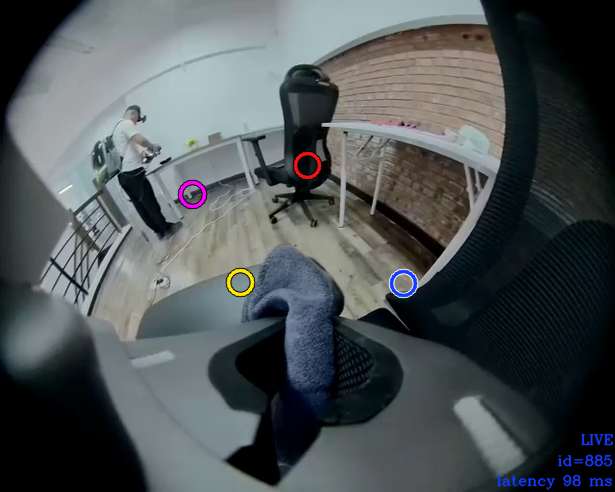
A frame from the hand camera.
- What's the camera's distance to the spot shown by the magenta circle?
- Roughly 204.0 centimeters
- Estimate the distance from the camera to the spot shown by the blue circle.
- Roughly 77.0 centimeters
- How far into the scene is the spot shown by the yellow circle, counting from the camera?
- Roughly 13.6 centimeters
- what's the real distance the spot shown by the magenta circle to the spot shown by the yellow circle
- Roughly 294.4 centimeters
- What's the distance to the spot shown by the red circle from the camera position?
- Roughly 89.2 centimeters
